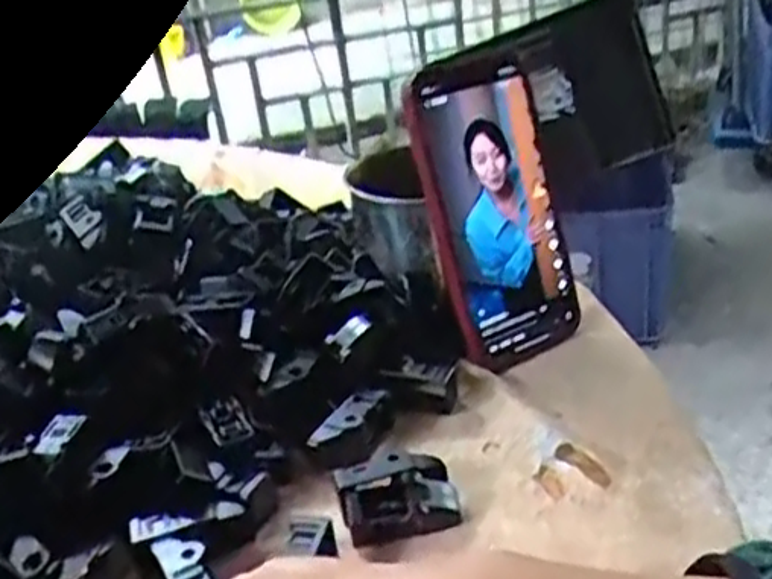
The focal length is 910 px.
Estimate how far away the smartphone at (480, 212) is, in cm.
48.8
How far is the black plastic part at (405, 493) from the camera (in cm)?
39.9
